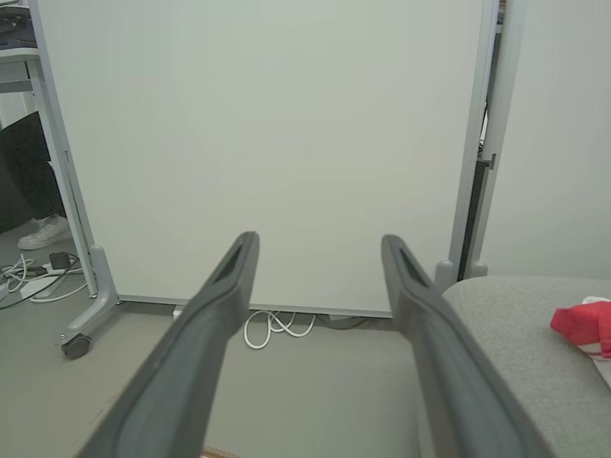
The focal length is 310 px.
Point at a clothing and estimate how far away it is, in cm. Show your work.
Position in the image: (21, 138)
Endpoints: (15, 122), (41, 219)
Size in pixels = sqrt((41 - 15)**2 + (219 - 122)**2) = 100 px
Actual size ~ 44.4 cm
Distance from the camera = focal length * actual size / size in pixels = 310 * 44.4 / 100 = 137.6 cm
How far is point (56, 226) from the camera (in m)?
1.53
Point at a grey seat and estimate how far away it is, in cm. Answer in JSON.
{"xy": [505, 306], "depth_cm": 40.9}
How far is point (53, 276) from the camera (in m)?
1.16
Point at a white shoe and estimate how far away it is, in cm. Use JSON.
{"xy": [55, 229], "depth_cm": 152.3}
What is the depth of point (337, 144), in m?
0.70
